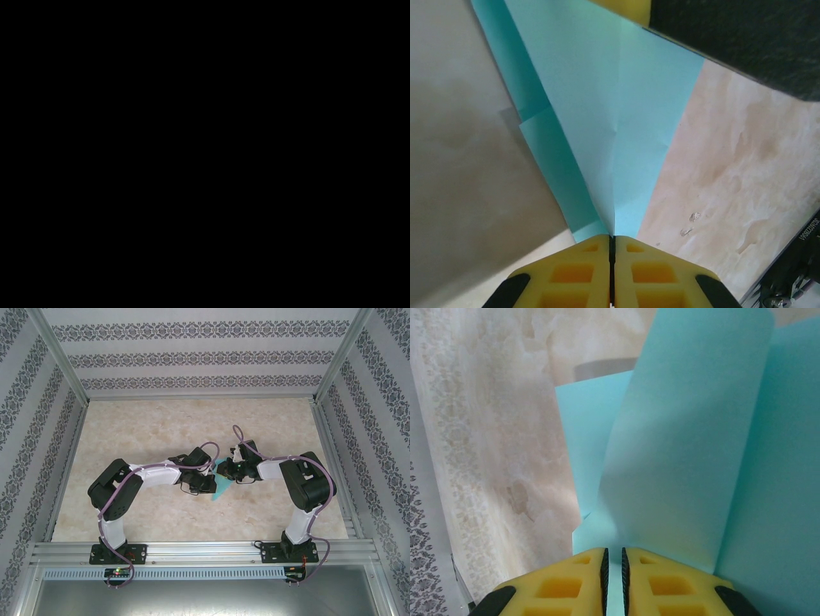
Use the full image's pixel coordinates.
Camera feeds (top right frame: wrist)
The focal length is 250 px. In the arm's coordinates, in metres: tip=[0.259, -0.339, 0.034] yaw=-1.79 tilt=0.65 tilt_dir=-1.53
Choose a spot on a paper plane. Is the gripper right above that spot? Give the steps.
Paper plane: at (615, 128)
Where the gripper would land: (588, 227)
Gap right in the picture ~ 0.012 m
Gap up in the picture ~ 0.042 m
Picture right, in the arm's axes = (cos(yaw), sin(yaw)) = (cos(-1.79), sin(-1.79)) = (-0.217, -0.976)
Picture up, in the arm's axes = (-sin(yaw), cos(yaw)) = (0.976, -0.217)
Move = gap right * picture right + gap up * picture up = 0.012 * (-0.217, -0.976) + 0.042 * (0.976, -0.217) = (0.038, -0.021) m
Goal = tip + move = (0.259, -0.339) + (0.038, -0.021) = (0.297, -0.360) m
Length of the move = sqrt(0.038**2 + (-0.021)**2) = 0.043 m
Lined up (within 0.02 m)? 0.043 >= 0.02, so no
